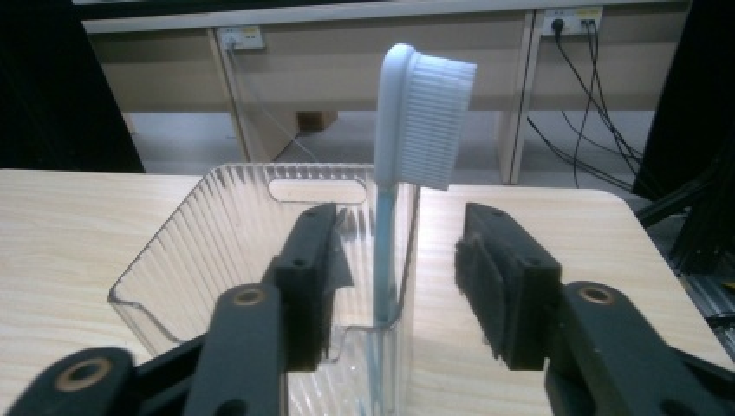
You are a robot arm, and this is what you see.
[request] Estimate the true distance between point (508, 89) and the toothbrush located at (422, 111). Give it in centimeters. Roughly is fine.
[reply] 145
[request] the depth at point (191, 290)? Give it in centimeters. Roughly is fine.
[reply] 18
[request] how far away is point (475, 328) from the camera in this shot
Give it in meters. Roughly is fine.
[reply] 0.24
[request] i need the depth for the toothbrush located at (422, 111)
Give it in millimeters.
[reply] 101
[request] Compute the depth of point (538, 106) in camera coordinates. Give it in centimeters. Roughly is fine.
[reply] 140
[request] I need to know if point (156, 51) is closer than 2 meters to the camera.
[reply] yes
